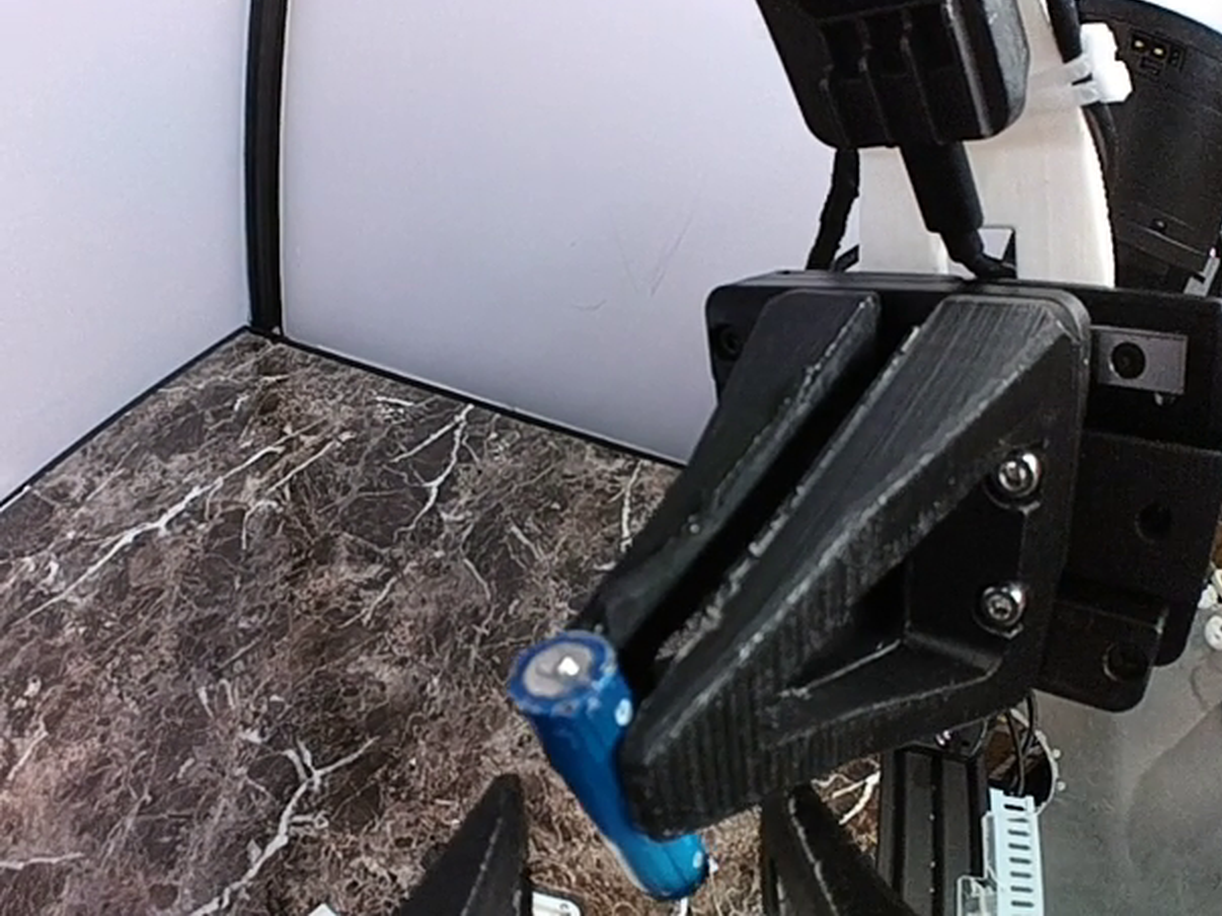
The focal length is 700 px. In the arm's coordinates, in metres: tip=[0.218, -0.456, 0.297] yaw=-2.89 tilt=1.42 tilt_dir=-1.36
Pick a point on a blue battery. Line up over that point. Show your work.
Blue battery: pixel (570, 688)
Going straight down, the gripper lands at: (647, 800)
Gap right in the picture ~ -0.016 m
Gap up in the picture ~ -0.010 m, ignoring height (the point only appears above the landing spot because of the viewpoint)
Picture right, in the arm's axes = (cos(yaw), sin(yaw)) = (cos(-2.89), sin(-2.89)) = (-0.969, -0.249)
Picture up, in the arm's axes = (-sin(yaw), cos(yaw)) = (0.249, -0.969)
Move = gap right * picture right + gap up * picture up = -0.016 * (-0.969, -0.249) + (-0.010) * (0.249, -0.969) = (0.013, 0.014) m
Target = tip + move = (0.218, -0.456) + (0.013, 0.014) = (0.231, -0.442) m
Length of the move = sqrt(0.013**2 + 0.014**2) = 0.019 m
Lined up to begin with (within 0.02 m)? 0.019 < 0.02, so yes
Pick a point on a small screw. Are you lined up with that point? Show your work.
Small screw: pixel (1020, 471)
Going straight down, the gripper lands at: (647, 800)
Gap right in the picture ~ 0.040 m
Gap up in the picture ~ 0.020 m
Picture right, in the arm's axes = (cos(yaw), sin(yaw)) = (cos(-2.89), sin(-2.89)) = (-0.969, -0.249)
Picture up, in the arm's axes = (-sin(yaw), cos(yaw)) = (0.249, -0.969)
Move = gap right * picture right + gap up * picture up = 0.040 * (-0.969, -0.249) + 0.020 * (0.249, -0.969) = (-0.034, -0.029) m
Target = tip + move = (0.218, -0.456) + (-0.034, -0.029) = (0.184, -0.485) m
Length of the move = sqrt((-0.034)**2 + (-0.029)**2) = 0.045 m
Lined up (within 0.02 m)? 0.045 >= 0.02, so no
